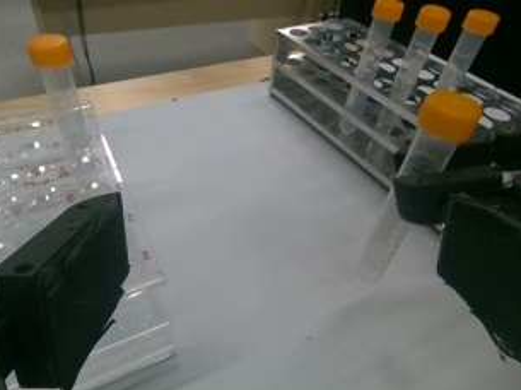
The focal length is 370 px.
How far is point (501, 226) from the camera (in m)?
0.077
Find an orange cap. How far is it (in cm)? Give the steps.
Position in the image: (448, 115)
Edge pixels: (423, 102), (474, 128)
Size in the image = √((474 - 423)² + (128 - 102)²) = 57 px
Physical size ≈ 2.0 cm
Depth = focal length × physical size / size in the image = 370 × 2.0 / 57 = 13.0 cm
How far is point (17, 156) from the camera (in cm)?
20.5
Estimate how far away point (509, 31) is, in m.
0.923
